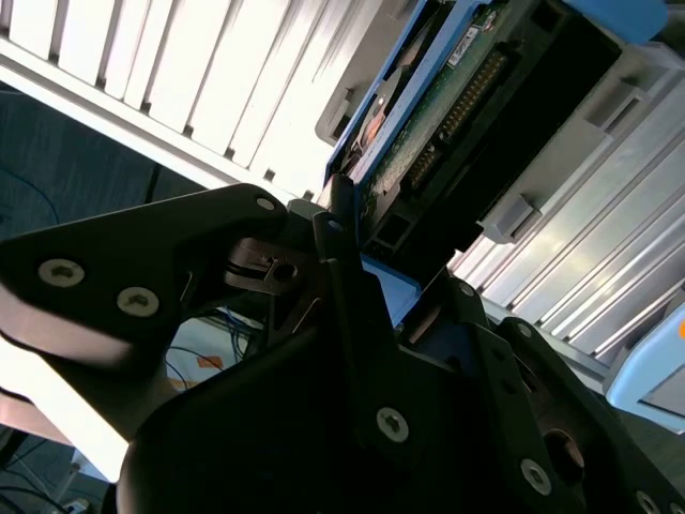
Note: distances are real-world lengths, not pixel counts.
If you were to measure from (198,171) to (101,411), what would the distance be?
35.2cm

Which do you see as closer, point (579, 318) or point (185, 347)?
point (579, 318)

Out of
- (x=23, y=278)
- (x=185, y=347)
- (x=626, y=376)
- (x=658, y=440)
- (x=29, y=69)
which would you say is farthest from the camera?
(x=658, y=440)

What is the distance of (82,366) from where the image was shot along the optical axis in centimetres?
6.9

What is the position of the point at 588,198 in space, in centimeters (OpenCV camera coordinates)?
(22.0, -5.0, 37.5)

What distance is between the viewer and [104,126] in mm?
372

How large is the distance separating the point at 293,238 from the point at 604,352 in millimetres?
472

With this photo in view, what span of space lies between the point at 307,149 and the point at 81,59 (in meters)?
0.199

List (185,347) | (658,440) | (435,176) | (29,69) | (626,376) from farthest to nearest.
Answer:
(658,440) > (185,347) > (626,376) > (29,69) > (435,176)

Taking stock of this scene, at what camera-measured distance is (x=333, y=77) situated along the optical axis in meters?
0.340

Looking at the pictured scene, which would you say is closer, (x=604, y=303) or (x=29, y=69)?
(x=29, y=69)

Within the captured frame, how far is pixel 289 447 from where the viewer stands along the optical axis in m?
0.063

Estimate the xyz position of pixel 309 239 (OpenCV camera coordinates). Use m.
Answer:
(-0.009, -0.004, 0.119)

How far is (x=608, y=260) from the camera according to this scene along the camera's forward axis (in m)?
0.405

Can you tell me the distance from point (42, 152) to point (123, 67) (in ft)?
3.922

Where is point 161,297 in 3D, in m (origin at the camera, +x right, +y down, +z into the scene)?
(-0.032, 0.007, 0.074)

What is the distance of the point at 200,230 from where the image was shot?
3.68 inches

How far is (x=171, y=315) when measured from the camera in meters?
0.073

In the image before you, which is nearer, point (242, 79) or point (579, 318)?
point (242, 79)

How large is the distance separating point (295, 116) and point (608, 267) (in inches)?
12.93

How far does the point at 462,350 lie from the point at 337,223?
0.050 metres

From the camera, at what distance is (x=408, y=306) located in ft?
0.452

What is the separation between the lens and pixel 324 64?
1.100 feet
